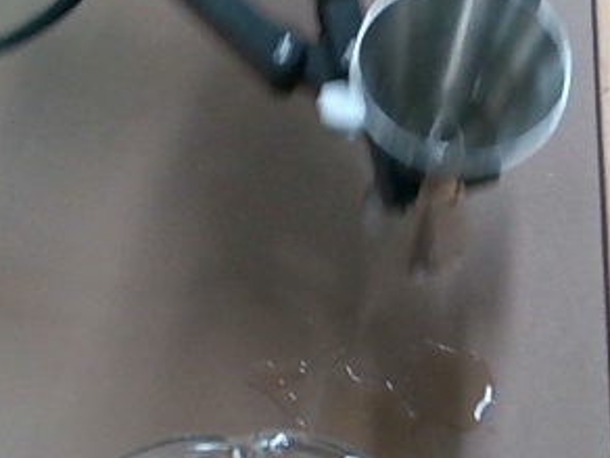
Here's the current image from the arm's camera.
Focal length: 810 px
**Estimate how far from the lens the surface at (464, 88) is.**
8.7 in, roughly.

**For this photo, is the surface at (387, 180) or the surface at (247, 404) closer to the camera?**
The surface at (387, 180) is in front.

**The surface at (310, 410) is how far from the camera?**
Maybe 13.2 in.

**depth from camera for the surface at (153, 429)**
The camera is 13.8 in from the surface at (153, 429).

